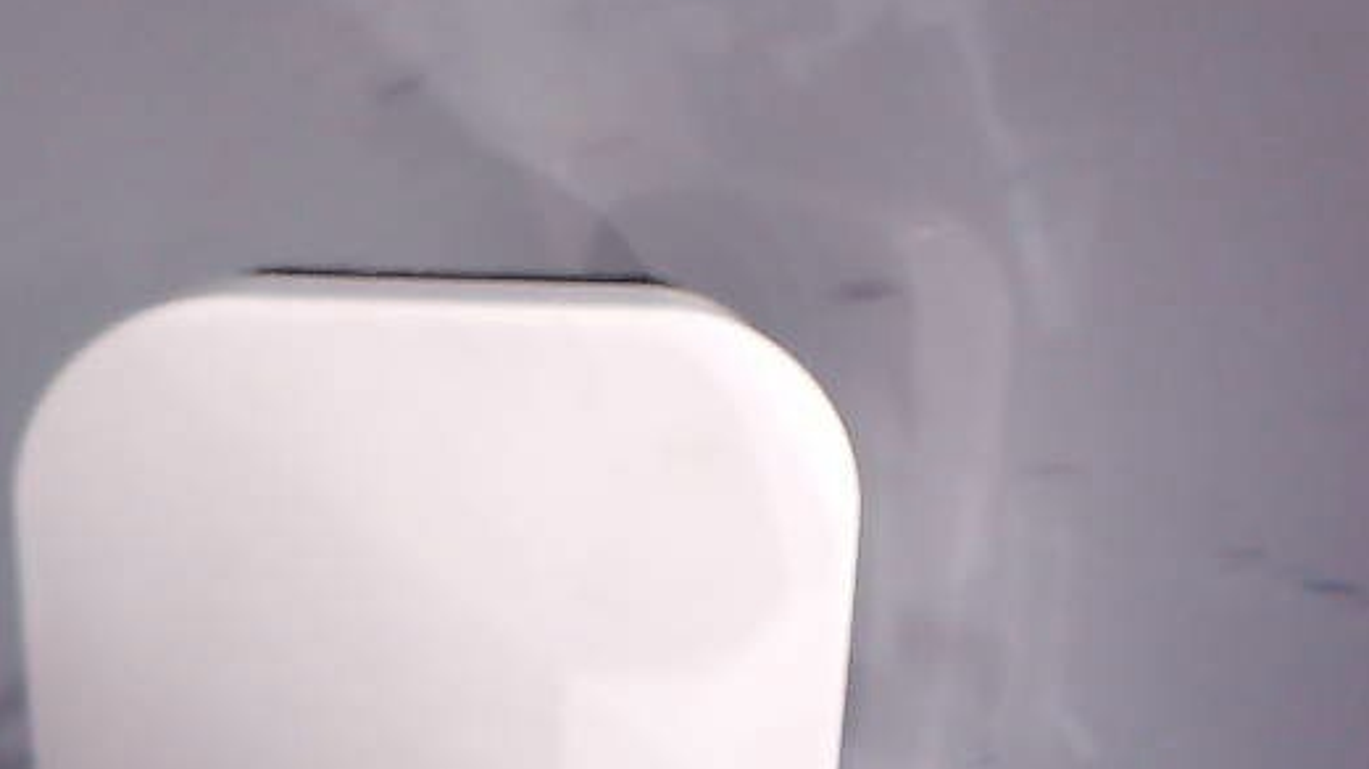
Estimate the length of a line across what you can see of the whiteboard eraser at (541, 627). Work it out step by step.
True span ≈ 6.2 cm
Endpoints: (27, 673), (851, 600)
Span in pixels = sqrt((851 - 27)^2 + (673 - 600)^2) = 827 px
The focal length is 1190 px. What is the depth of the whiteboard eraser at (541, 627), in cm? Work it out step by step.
Distance from the camera = focal length * true span / span in pixels = 1190 * 6.2 / 827 = 8.9 cm
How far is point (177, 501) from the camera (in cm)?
8.6
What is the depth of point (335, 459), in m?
0.086
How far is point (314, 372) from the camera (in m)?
0.085
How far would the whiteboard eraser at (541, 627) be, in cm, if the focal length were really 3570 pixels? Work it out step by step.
Distance from the camera = focal length * true span / span in pixels = 3570 * 6.2 / 827 = 26.8 cm
